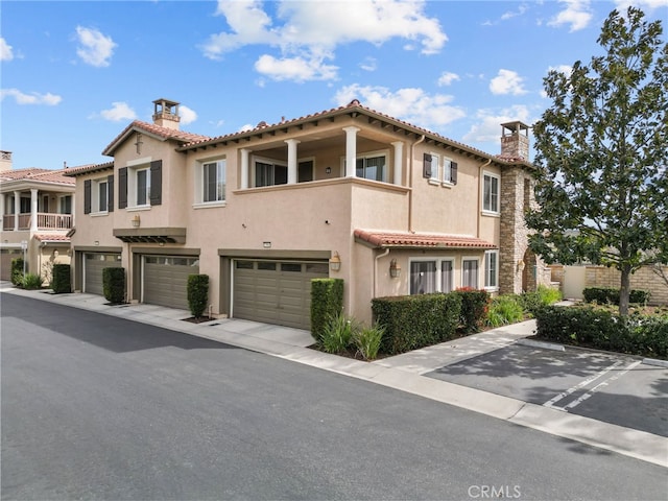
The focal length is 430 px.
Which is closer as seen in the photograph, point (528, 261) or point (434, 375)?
point (434, 375)

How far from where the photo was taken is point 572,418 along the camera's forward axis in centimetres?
672

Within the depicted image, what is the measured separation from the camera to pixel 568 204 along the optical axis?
11.6 m

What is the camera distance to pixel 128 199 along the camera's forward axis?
18.0 meters

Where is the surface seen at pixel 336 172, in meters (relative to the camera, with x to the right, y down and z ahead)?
(0.09, -2.73, 15.06)

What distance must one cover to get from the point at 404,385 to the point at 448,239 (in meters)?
7.02

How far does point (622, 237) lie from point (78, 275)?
2398 cm

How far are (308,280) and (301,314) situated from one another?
1.11m

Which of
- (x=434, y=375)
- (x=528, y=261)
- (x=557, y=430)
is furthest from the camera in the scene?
(x=528, y=261)

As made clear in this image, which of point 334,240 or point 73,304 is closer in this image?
point 334,240

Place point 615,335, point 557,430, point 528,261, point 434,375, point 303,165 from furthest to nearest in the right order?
point 528,261
point 303,165
point 615,335
point 434,375
point 557,430

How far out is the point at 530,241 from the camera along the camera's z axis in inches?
470

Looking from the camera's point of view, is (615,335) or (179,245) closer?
(615,335)

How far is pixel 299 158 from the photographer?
16.0m

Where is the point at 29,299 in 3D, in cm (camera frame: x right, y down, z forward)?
(-1450, 231, 2042)

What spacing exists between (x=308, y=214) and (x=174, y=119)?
10942mm

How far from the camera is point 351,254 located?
11.4 meters

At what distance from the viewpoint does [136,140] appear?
17.3 m

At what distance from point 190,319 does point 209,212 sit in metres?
3.86

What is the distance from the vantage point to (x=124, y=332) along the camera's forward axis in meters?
12.9

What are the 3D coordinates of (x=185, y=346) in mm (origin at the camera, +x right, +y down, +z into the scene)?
(-3912, 2512, 11273)

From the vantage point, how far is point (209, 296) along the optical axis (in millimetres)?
15242

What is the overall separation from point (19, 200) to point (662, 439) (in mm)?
33934
